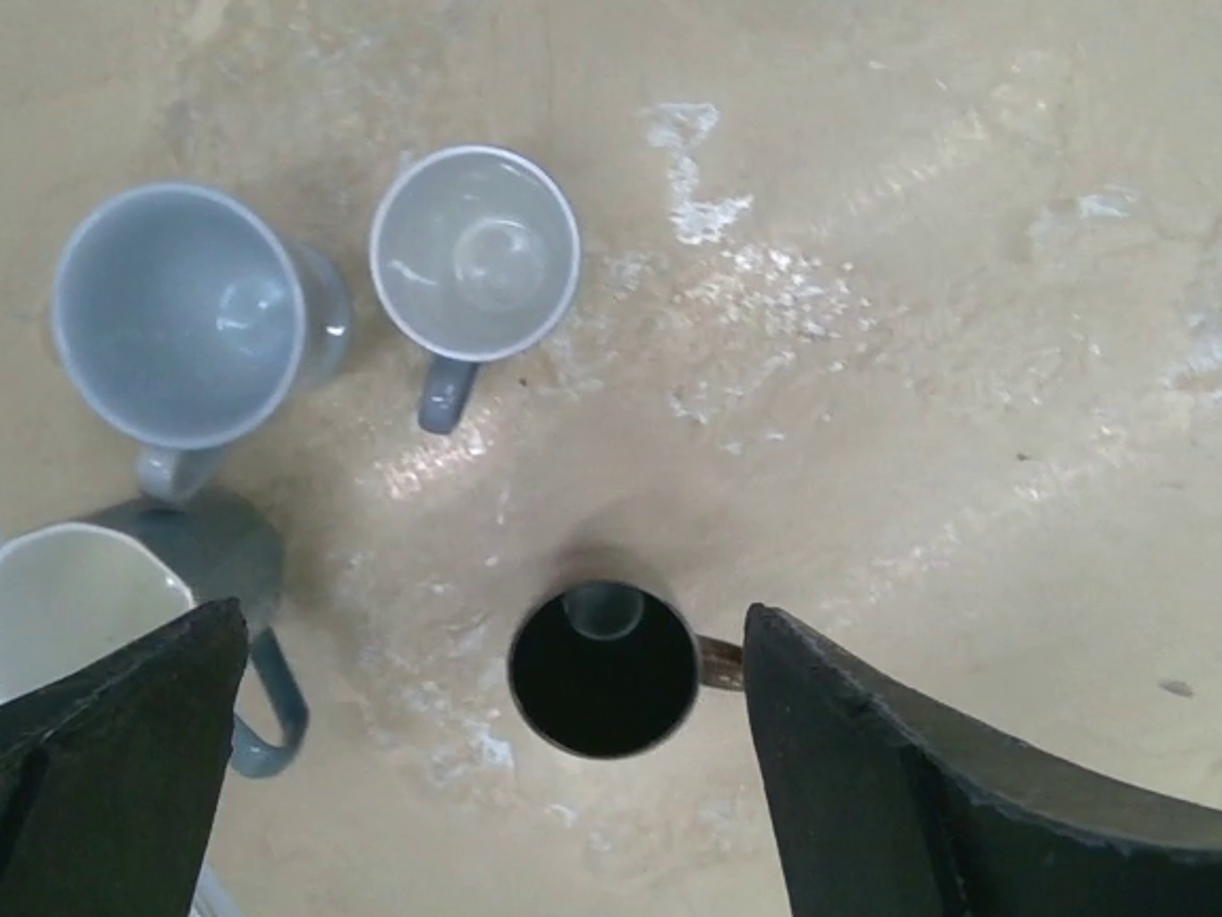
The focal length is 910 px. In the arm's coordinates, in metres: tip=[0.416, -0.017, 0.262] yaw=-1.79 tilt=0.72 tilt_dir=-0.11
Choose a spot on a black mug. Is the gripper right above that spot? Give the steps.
Black mug: pixel (603, 671)
Spot straight below the gripper: (572, 459)
Offset right in the image ~ 0.016 m
Offset up in the image ~ -0.081 m
Image right, in the arm's axes = (cos(yaw), sin(yaw)) = (cos(-1.79), sin(-1.79)) = (-0.217, -0.976)
Image up, in the arm's axes = (-sin(yaw), cos(yaw)) = (0.976, -0.217)
Move = offset right * image right + offset up * image up = 0.016 * (-0.217, -0.976) + (-0.081) * (0.976, -0.217) = (-0.083, 0.002) m
Target = tip + move = (0.416, -0.017) + (-0.083, 0.002) = (0.333, -0.015) m
Length of the move = sqrt((-0.083)**2 + 0.002**2) = 0.083 m
Lined up (within 0.02 m)? 0.083 >= 0.02, so no
